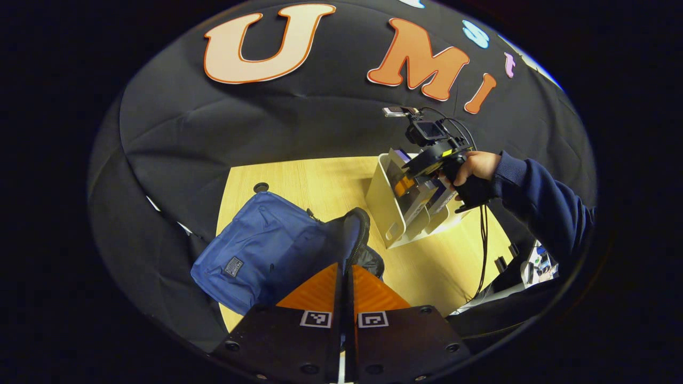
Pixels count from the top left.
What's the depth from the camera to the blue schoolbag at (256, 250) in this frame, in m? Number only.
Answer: 0.313
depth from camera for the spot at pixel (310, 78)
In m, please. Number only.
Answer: 0.344
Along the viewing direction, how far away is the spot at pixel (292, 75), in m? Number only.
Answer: 0.321
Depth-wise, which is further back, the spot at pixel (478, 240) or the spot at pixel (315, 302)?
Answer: spot at pixel (478, 240)
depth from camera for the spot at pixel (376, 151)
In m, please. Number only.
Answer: 0.737
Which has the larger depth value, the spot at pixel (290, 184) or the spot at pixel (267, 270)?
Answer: spot at pixel (290, 184)
